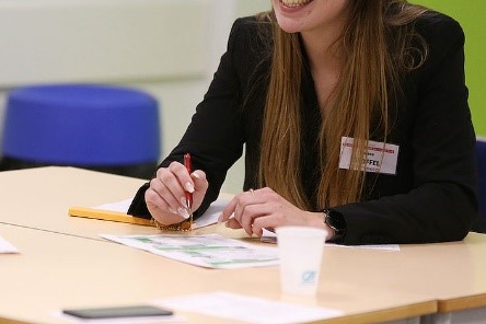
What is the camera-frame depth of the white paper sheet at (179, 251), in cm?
459.0
